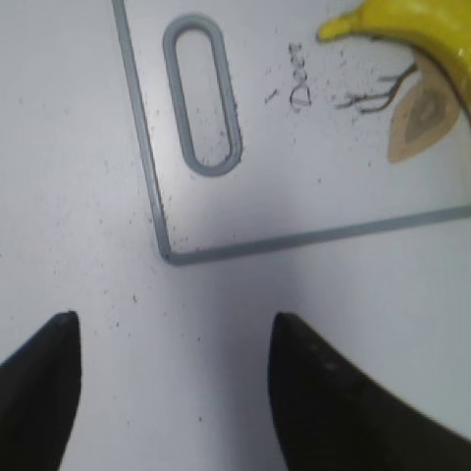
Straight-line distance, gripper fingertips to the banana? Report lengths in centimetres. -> 27.1 centimeters
